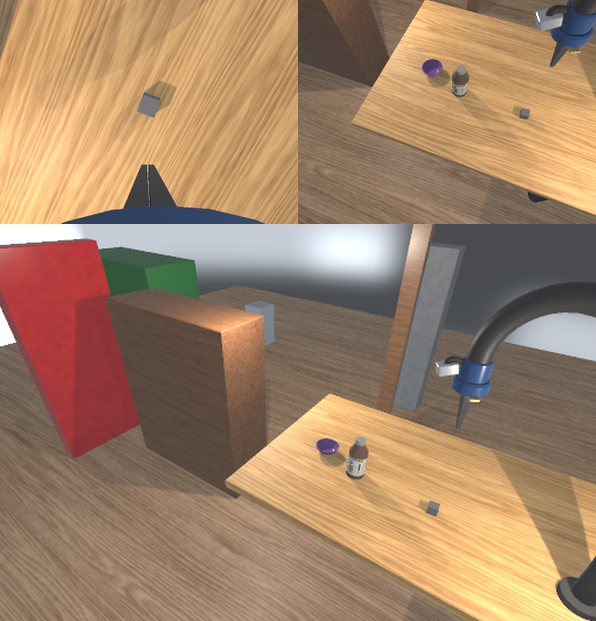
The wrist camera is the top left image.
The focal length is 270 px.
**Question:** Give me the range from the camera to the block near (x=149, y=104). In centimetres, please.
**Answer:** 39.4

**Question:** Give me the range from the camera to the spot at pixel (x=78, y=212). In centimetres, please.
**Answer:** 46.4

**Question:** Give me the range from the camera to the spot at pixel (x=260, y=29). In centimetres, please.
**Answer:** 39.5

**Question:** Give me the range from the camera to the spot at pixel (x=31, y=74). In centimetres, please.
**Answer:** 41.6

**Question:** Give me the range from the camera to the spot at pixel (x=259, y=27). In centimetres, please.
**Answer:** 39.4

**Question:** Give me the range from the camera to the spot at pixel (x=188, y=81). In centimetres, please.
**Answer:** 41.3

